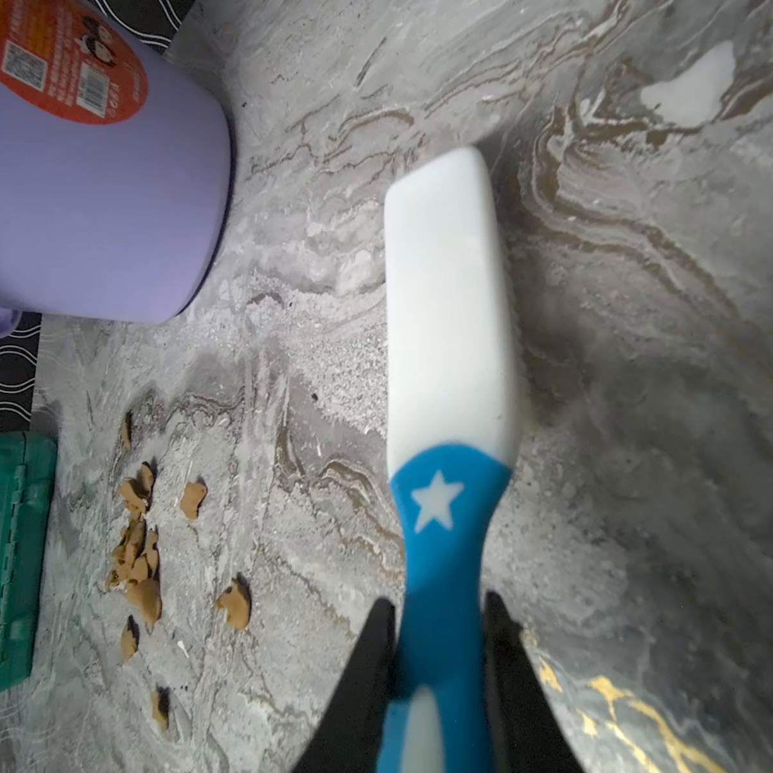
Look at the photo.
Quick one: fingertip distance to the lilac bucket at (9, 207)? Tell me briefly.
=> 251 mm in a straight line.
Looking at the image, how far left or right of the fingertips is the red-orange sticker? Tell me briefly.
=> 183 mm to the left, approximately.
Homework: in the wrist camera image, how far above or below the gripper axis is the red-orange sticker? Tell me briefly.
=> 127 mm up in the tool frame.
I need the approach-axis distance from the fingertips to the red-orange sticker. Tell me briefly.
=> 179 mm.
